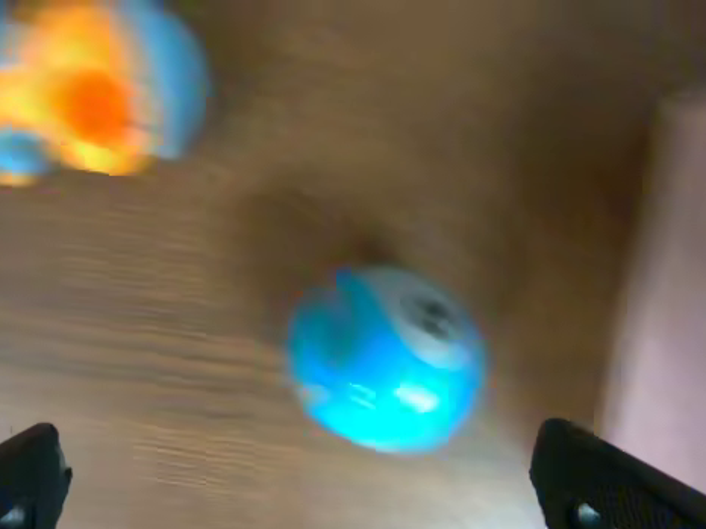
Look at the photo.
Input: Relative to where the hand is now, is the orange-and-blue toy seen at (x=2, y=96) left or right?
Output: left
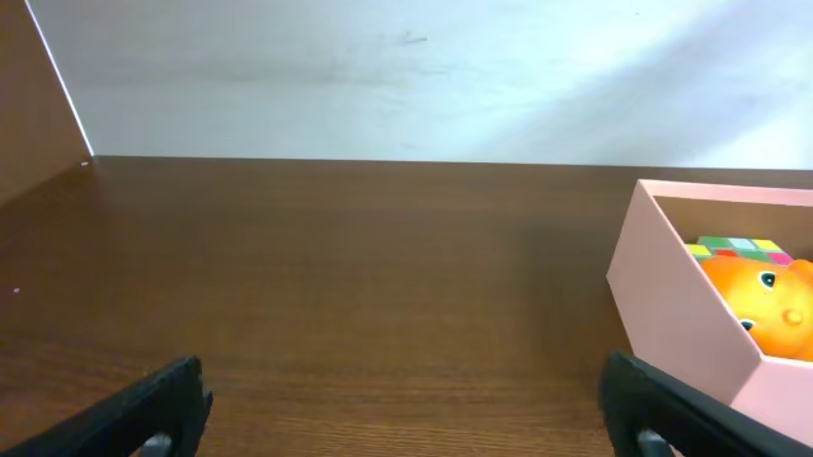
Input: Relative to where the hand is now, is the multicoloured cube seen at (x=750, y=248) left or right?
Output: right
